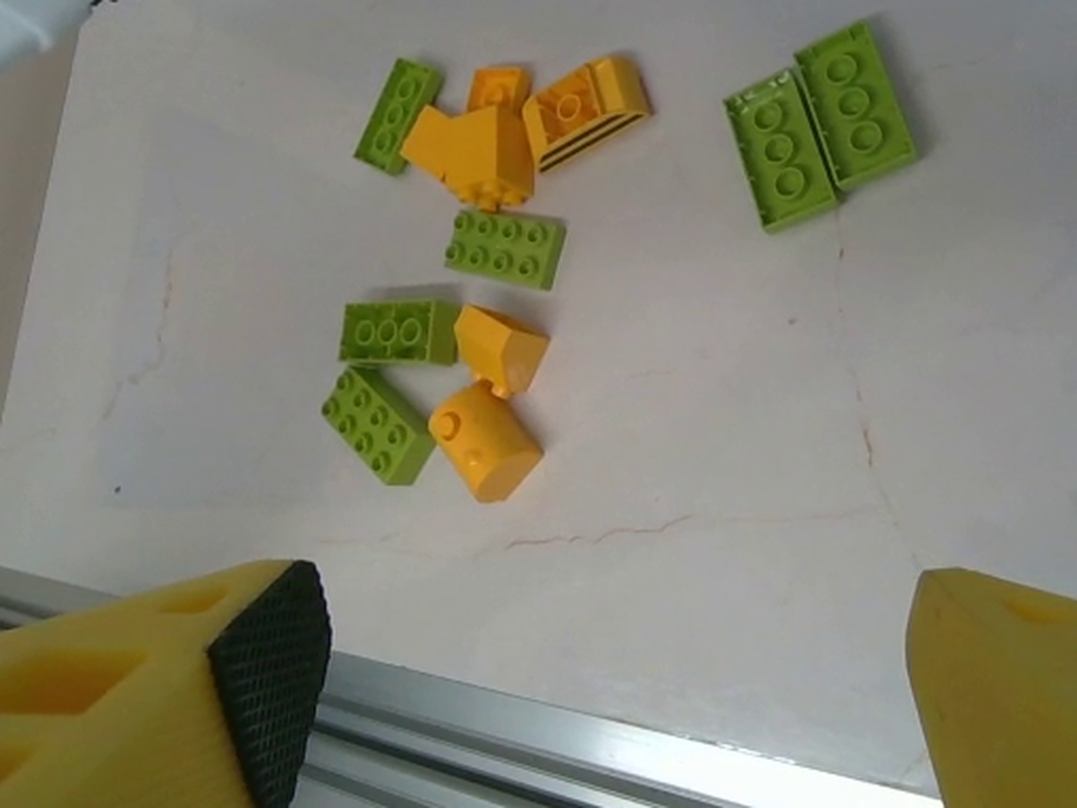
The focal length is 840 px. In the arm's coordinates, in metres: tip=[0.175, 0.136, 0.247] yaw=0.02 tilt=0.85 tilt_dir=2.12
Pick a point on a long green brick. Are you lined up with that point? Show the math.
Long green brick: at (768, 117)
Going straight down, the gripper lands at: (945, 544)
Gap right in the image ≈ -0.055 m
Gap up in the image ≈ 0.173 m
Image right, in the arm's axes = (cos(yaw), sin(yaw)) = (cos(0.02), sin(0.02)) = (1.000, 0.020)
Image up, in the arm's axes = (-sin(yaw), cos(yaw)) = (-0.020, 1.000)
Move = gap right × image right + gap up × image up = -0.055 × (1.000, 0.020) + 0.173 × (-0.020, 1.000) = (-0.058, 0.172) m
Target = tip + move = (0.175, 0.136) + (-0.058, 0.172) = (0.117, 0.308) m
Distance to move = √((-0.058)² + 0.172²) = 0.182 m
Lined up (within 0.02 m)? 0.182 ≥ 0.02, so no
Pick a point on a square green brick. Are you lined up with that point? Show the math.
Square green brick: at (391, 329)
Going straight down, the gripper lands at: (945, 544)
Gap right in the image ≈ -0.258 m
Gap up in the image ≈ 0.101 m
Image right, in the arm's axes = (cos(yaw), sin(yaw)) = (cos(0.02), sin(0.02)) = (1.000, 0.020)
Image up, in the arm's axes = (-sin(yaw), cos(yaw)) = (-0.020, 1.000)
Move = gap right × image right + gap up × image up = -0.258 × (1.000, 0.020) + 0.101 × (-0.020, 1.000) = (-0.260, 0.096) m
Target = tip + move = (0.175, 0.136) + (-0.260, 0.096) = (-0.085, 0.232) m
Distance to move = √((-0.260)² + 0.096²) = 0.277 m
Lined up (within 0.02 m)? 0.277 ≥ 0.02, so no
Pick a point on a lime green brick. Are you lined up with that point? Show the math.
Lime green brick: at (367, 412)
Going straight down, the gripper lands at: (945, 544)
Gap right in the image ≈ -0.269 m
Gap up in the image ≈ 0.058 m
Image right, in the arm's axes = (cos(yaw), sin(yaw)) = (cos(0.02), sin(0.02)) = (1.000, 0.020)
Image up, in the arm's axes = (-sin(yaw), cos(yaw)) = (-0.020, 1.000)
Move = gap right × image right + gap up × image up = -0.269 × (1.000, 0.020) + 0.058 × (-0.020, 1.000) = (-0.270, 0.053) m
Target = tip + move = (0.175, 0.136) + (-0.270, 0.053) = (-0.095, 0.189) m
Distance to move = √((-0.270)² + 0.053²) = 0.275 m
Lined up (within 0.02 m)? 0.275 ≥ 0.02, so no
